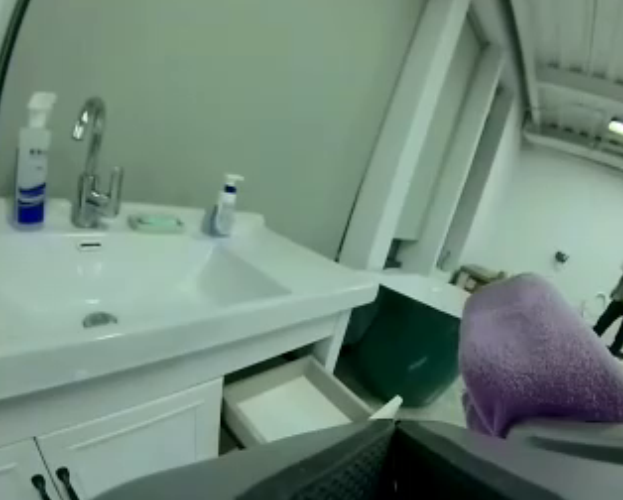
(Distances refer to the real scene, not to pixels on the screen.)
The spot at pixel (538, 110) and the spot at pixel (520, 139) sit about 0.53 m from each other.
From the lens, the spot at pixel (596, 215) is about 2.89 m away.
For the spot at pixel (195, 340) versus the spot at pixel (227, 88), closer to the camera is the spot at pixel (195, 340).
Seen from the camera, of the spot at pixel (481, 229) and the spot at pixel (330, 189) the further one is the spot at pixel (481, 229).
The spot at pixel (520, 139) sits 3.42 m from the camera.
